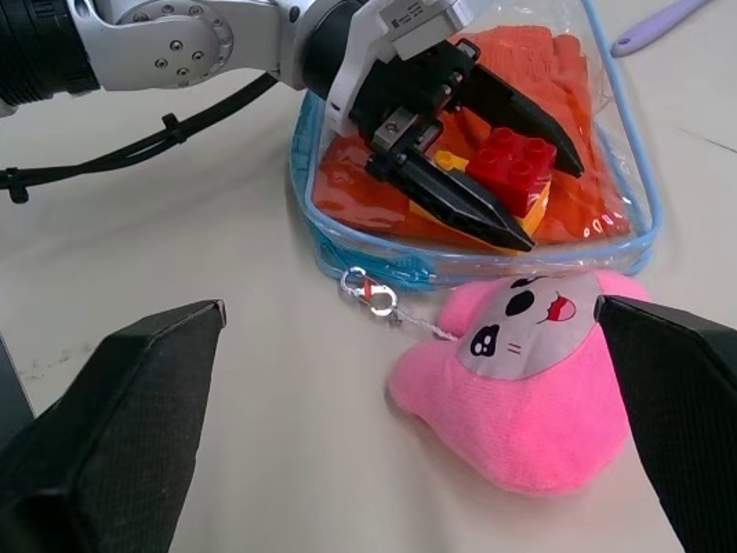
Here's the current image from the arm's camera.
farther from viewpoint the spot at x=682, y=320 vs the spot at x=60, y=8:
the spot at x=60, y=8
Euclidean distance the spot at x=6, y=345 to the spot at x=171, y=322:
242 mm
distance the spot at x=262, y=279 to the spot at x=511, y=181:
135 mm
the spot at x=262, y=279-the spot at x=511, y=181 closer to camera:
the spot at x=511, y=181
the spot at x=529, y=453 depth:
172 mm
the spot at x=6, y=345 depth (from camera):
274 mm
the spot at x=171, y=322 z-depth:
85 mm
